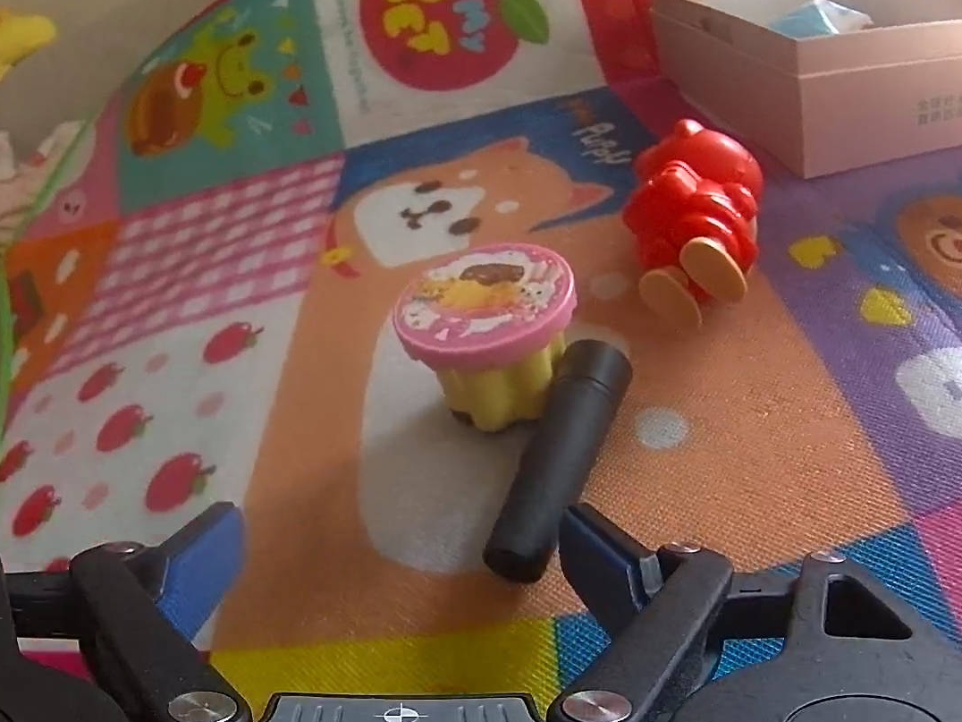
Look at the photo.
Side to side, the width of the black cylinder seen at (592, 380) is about 1.8 cm.
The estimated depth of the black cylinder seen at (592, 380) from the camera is 18.3 cm.
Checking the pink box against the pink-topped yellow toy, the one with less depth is the pink-topped yellow toy.
